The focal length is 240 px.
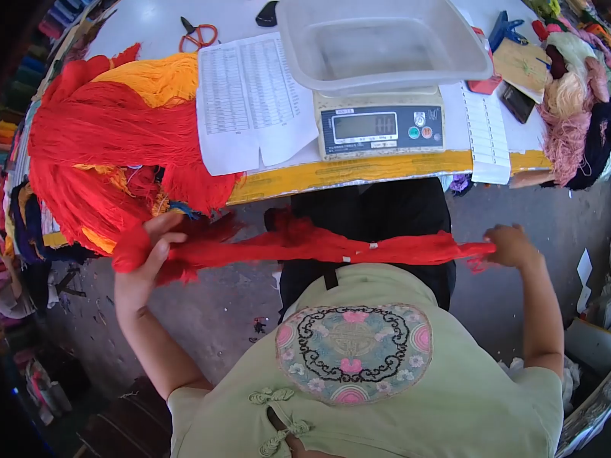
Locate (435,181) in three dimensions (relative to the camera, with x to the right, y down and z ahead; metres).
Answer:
(0.304, -0.112, 0.489)

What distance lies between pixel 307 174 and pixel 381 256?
8.69 inches

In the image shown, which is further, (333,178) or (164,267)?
(164,267)

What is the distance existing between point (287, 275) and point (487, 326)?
1149 mm

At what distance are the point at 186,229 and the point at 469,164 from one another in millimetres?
584

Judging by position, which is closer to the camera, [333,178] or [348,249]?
[333,178]

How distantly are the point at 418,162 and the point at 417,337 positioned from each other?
0.276 metres

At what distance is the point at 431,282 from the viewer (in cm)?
42.2

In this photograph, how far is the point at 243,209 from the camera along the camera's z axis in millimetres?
1016

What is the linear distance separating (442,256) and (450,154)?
0.221m

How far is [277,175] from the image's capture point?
36.9 cm

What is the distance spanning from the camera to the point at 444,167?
336 mm

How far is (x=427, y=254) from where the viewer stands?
0.437 meters

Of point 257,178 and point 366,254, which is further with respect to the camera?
point 366,254

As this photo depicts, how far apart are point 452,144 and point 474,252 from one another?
0.824 ft

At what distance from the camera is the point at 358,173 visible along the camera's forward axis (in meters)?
0.354

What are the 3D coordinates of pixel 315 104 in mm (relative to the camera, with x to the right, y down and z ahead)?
(11, -176, 304)

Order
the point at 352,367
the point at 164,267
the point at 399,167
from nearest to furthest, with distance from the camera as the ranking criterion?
1. the point at 352,367
2. the point at 399,167
3. the point at 164,267

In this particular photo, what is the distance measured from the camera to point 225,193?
1.233 ft

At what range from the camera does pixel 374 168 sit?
353mm

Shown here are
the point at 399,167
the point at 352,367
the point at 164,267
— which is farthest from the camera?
the point at 164,267

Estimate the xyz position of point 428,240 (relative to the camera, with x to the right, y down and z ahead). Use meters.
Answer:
(0.253, 0.024, 0.444)

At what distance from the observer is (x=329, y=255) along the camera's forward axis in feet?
1.487
